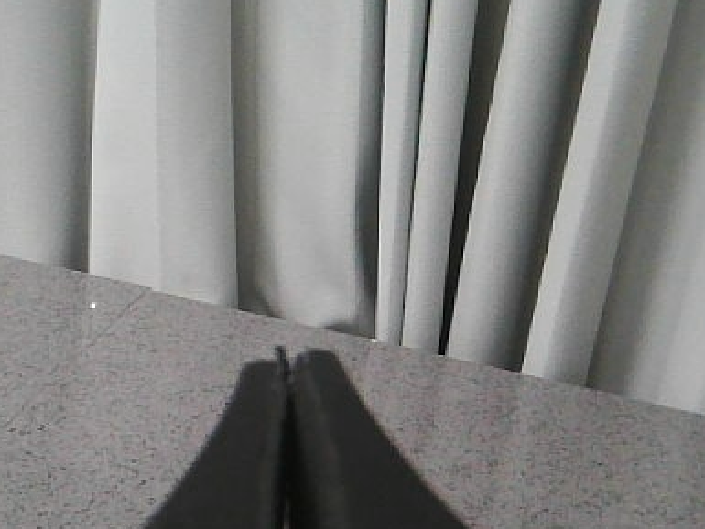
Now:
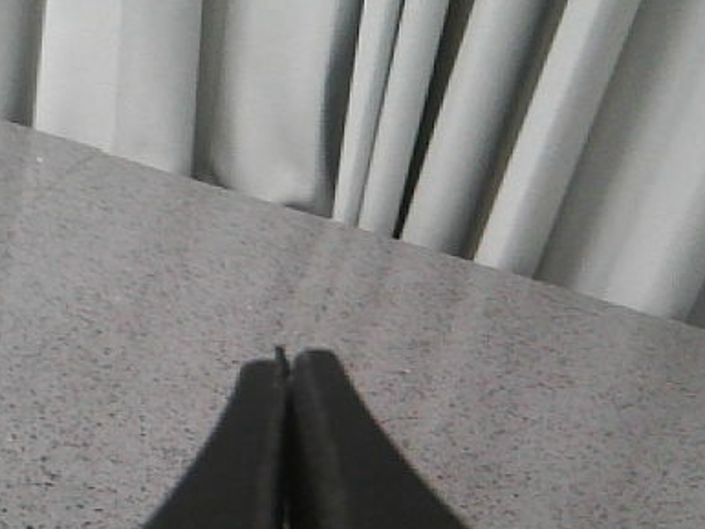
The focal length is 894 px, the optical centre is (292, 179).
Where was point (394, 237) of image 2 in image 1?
[438, 353]
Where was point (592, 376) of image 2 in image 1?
[641, 489]
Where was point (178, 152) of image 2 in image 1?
[223, 285]
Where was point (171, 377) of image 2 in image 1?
hidden
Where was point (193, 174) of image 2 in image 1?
[238, 305]
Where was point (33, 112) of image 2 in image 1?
[88, 258]
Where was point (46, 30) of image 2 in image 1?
[94, 181]
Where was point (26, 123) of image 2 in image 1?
[82, 269]
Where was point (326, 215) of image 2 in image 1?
[369, 335]
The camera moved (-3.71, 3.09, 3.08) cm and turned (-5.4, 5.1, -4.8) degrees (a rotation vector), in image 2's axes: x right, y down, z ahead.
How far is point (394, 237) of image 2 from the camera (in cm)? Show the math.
Match in image 1: (438, 353)
Lens distortion: small
Corrected for the turn = (438, 353) rotated by (5.4, -5.1, 4.8) degrees = (345, 274)
Disparity in x = 345 − 394 = -49 px
Pixels from centre = 345 − 292 = 53 px
Depth = (focal length × move right − pixels from centre × move ahead) ÷ disparity = (894 × (-3.71) − 53 × 3.08) ÷ (-49) = (-3316.74 − 163.24) ÷ (-49) = -3479.98 ÷ (-49) = 71.0 cm
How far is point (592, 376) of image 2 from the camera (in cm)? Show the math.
Match in image 1: (641, 489)
Lens distortion: small
Corrected for the turn = (641, 489) rotated by (5.4, -5.1, 4.8) degrees = (522, 413)
Disparity in x = 522 − 592 = -70 px
Pixels from centre = 522 − 292 = 230 px
Depth = (focal length × move right − pixels from centre × move ahead) ÷ disparity = (894 × (-3.71) − 230 × 3.08) ÷ (-70) = (-3316.74 − 708.4) ÷ (-70) = -4025.14 ÷ (-70) = 57.5 cm
